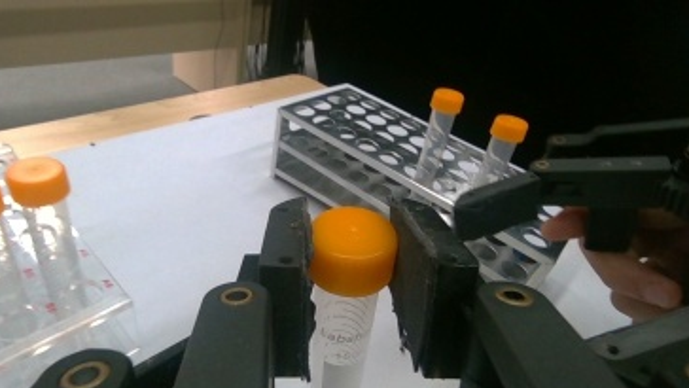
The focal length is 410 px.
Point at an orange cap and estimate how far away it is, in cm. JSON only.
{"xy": [354, 241], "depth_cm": 9.7}
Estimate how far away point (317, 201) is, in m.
0.380
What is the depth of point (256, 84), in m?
0.636
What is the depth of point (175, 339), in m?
0.249
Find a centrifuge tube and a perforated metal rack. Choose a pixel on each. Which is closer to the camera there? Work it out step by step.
Centrifuge tube: pixel (447, 99), depth ≈ 28.5 cm
Perforated metal rack: pixel (349, 141), depth ≈ 33.1 cm
Depths: 28.5 < 33.1
Closer to the camera: centrifuge tube
